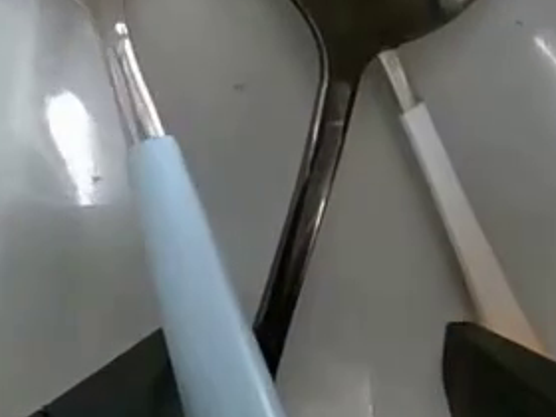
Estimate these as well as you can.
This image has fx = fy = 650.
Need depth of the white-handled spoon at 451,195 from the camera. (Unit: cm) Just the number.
10.8
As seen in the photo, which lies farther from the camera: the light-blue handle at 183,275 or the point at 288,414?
point at 288,414
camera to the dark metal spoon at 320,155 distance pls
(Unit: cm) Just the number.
10.2
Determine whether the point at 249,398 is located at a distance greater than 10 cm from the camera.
No
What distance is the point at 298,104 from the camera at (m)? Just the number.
0.105
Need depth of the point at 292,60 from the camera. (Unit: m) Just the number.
0.104
